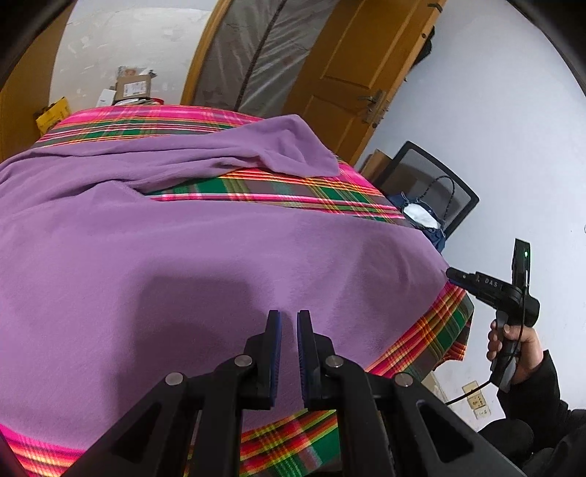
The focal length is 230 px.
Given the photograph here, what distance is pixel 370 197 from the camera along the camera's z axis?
431mm

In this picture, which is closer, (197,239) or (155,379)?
(155,379)

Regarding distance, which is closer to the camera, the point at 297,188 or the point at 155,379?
the point at 155,379

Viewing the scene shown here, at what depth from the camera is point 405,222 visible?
42.8 cm

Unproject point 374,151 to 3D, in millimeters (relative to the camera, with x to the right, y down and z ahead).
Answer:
(478, -597, 1113)

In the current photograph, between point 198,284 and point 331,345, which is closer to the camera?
point 331,345

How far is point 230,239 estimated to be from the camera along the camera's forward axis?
17.9cm

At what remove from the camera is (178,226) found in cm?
16.6

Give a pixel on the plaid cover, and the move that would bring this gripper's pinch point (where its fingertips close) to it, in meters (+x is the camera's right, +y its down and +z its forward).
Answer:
(293, 190), offset (0.004, -0.130, 0.182)

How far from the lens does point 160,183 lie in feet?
0.627

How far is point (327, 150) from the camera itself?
1.302 ft

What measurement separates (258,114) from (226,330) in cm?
186.2

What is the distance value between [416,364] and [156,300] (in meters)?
0.228

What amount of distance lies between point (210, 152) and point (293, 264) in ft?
0.578

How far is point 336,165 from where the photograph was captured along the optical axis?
42.3 centimetres

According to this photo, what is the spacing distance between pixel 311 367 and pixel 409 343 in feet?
0.541

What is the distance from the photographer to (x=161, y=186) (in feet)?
0.648

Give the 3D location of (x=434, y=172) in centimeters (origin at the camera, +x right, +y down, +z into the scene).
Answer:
(61.7, -36.1, 76.9)
